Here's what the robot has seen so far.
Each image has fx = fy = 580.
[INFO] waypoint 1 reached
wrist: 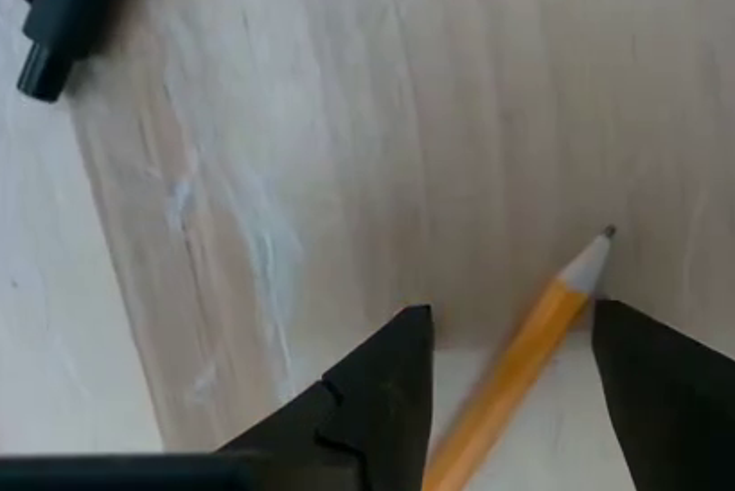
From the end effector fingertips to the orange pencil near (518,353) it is 0.9 centimeters.
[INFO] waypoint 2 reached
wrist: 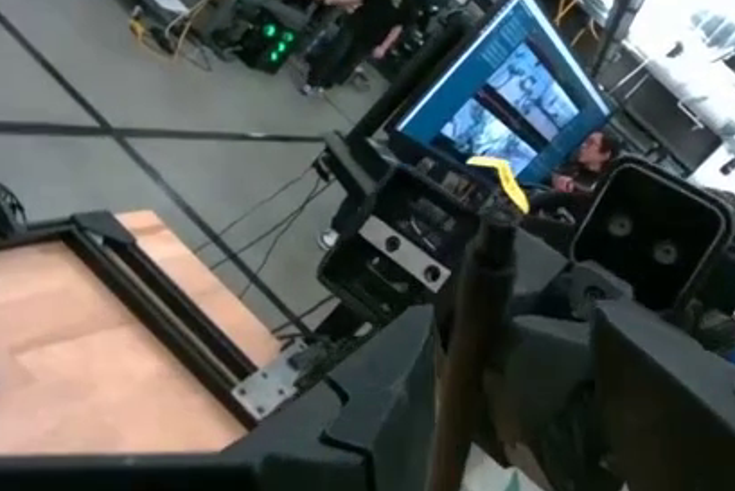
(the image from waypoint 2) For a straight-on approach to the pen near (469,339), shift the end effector 0.7 centimeters to the left and 0.5 centimeters down.
